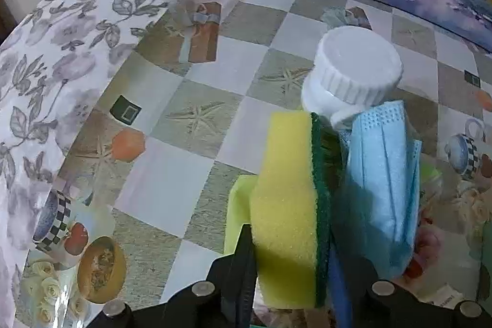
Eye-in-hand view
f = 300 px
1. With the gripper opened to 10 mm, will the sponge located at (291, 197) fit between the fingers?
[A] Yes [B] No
[B] No
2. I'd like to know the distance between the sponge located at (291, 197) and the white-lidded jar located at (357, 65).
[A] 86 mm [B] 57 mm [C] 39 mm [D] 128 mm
[A] 86 mm
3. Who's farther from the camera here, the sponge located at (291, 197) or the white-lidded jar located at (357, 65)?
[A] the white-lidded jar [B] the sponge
[A] the white-lidded jar
